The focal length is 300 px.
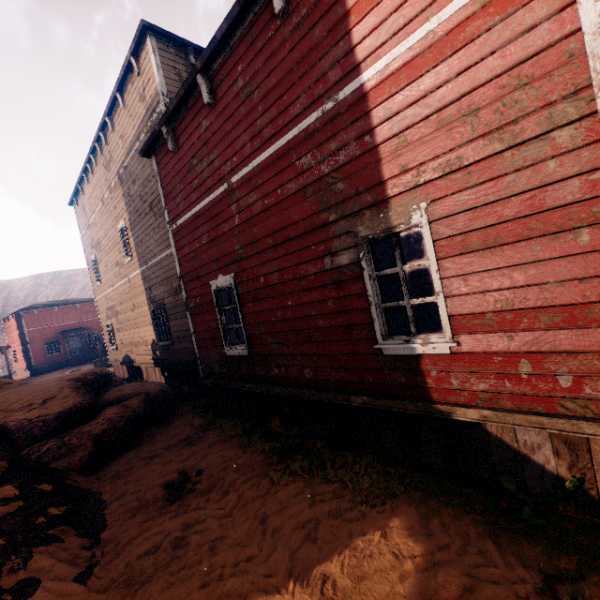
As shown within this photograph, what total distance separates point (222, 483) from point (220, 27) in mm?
7277

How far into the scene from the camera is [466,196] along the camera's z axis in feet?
10.0

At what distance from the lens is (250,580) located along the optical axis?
295cm

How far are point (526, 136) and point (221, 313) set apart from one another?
19.4 feet

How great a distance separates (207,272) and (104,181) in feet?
35.9

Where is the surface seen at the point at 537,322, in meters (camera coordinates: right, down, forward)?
(2.24, 0.22, 2.82)

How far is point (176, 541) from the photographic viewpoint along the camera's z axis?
3.71 m

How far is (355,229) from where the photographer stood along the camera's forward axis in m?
3.98

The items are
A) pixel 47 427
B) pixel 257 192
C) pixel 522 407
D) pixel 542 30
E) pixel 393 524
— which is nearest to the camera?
pixel 542 30

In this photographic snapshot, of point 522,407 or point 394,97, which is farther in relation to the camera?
point 394,97

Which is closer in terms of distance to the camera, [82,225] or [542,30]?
[542,30]

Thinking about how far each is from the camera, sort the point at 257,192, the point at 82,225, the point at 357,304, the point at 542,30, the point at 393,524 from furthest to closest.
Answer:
1. the point at 82,225
2. the point at 257,192
3. the point at 357,304
4. the point at 393,524
5. the point at 542,30

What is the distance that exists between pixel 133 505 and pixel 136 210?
1042 cm

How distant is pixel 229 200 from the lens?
5.87m

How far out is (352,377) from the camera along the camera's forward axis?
14.6 ft

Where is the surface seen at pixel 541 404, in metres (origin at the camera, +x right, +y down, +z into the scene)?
(2.34, 1.01, 2.91)

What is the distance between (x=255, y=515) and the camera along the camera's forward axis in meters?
3.85

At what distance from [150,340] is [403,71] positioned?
13.1 m

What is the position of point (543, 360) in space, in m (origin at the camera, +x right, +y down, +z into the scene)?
(2.31, 0.57, 2.85)

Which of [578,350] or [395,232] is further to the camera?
[395,232]

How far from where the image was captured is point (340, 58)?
3.75 metres

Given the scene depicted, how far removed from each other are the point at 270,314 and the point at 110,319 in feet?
51.1

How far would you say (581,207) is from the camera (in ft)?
8.20
